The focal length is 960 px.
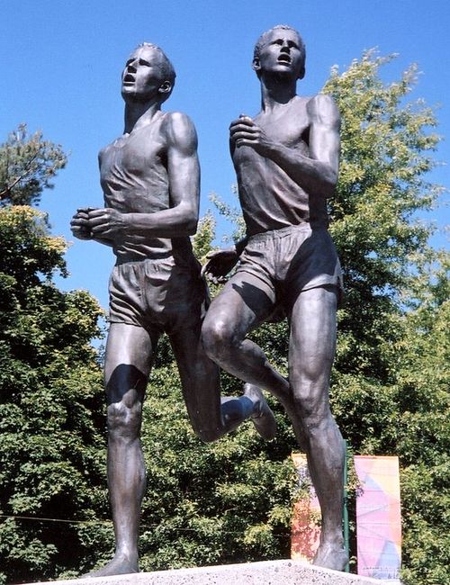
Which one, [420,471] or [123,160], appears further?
[420,471]

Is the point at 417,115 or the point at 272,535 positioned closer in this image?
the point at 272,535

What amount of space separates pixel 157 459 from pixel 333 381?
461 cm

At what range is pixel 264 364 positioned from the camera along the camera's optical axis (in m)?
5.35

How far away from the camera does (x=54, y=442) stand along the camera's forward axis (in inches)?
951

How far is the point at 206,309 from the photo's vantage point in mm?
5582

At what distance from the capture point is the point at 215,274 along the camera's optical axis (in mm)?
5922

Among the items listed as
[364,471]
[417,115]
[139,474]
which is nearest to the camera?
[139,474]

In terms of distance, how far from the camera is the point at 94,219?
494cm

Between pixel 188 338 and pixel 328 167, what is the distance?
1.25 metres

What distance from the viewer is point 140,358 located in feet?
17.4

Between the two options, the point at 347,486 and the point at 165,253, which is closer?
the point at 165,253

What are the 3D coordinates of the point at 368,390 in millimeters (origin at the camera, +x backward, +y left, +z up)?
(-22703, -3399, -2312)

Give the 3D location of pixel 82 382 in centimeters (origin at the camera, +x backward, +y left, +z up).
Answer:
(-2552, 380, -238)

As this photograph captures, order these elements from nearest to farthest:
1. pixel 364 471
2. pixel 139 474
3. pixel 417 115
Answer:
pixel 139 474 → pixel 364 471 → pixel 417 115

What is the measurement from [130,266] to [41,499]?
762 inches

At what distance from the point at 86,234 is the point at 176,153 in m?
0.76

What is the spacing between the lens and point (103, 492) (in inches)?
944

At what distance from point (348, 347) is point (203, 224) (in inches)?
253

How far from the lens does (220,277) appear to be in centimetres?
594

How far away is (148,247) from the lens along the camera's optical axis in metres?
5.48

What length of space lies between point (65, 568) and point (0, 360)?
18.4 ft

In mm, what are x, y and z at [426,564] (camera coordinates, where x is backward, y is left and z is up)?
(-21391, -4487, -6073)
